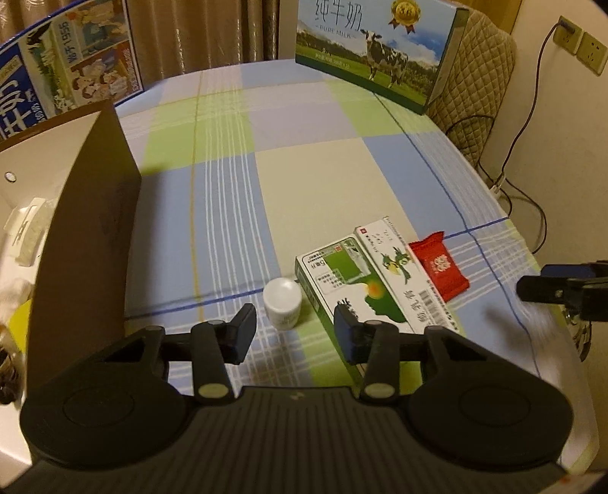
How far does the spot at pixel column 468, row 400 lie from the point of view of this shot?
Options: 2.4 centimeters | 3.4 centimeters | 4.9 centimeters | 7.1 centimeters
4.9 centimeters
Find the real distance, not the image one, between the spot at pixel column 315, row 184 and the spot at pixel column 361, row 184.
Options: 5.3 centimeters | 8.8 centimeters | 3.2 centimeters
5.3 centimeters
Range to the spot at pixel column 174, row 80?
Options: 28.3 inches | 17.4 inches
17.4 inches
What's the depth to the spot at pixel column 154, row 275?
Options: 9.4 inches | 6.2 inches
9.4 inches
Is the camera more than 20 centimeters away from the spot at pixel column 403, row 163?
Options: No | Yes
Yes
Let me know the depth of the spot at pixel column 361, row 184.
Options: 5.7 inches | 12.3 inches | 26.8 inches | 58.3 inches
12.3 inches
